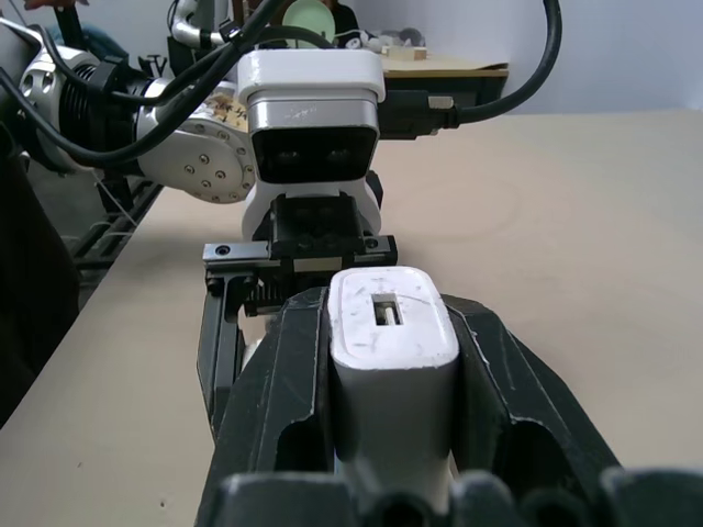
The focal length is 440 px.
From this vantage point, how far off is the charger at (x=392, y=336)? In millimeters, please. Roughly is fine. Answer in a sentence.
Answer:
I'd say 72 millimetres.
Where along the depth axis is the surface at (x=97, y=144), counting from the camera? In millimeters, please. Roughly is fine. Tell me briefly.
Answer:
228 millimetres or so.
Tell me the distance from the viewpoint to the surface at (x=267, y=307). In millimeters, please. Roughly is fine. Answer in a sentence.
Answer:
It's roughly 165 millimetres from the lens.
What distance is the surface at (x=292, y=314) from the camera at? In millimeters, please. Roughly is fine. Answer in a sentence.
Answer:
That's 78 millimetres.
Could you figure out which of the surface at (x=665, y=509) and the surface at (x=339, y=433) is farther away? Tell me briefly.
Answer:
the surface at (x=339, y=433)
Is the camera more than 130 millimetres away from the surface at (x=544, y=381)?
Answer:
no
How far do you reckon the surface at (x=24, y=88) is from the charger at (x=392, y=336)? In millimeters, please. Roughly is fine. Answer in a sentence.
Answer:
It comes to 250 millimetres.
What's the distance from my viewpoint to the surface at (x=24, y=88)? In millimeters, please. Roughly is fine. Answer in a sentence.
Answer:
Its depth is about 222 millimetres.
